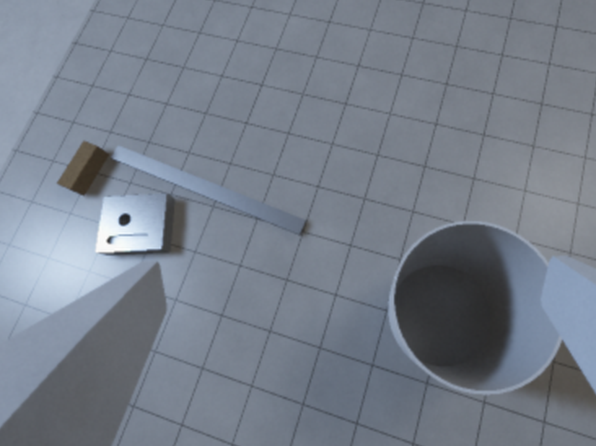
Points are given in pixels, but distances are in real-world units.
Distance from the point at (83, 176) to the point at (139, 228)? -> About 4 inches
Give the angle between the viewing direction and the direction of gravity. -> About 18 deg
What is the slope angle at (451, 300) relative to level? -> About 0 deg
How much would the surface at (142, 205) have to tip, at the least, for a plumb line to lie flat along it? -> About 90 deg
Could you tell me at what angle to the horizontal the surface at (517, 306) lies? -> About 89 deg
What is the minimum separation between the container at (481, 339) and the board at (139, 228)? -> About 9 inches
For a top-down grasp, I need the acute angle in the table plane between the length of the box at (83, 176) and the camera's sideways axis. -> About 65 deg
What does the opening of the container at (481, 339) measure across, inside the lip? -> About 4 inches
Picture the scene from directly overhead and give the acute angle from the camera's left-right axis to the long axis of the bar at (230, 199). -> About 25 deg
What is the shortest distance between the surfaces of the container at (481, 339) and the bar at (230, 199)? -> About 4 inches
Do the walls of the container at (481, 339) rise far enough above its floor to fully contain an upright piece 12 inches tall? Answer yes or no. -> No
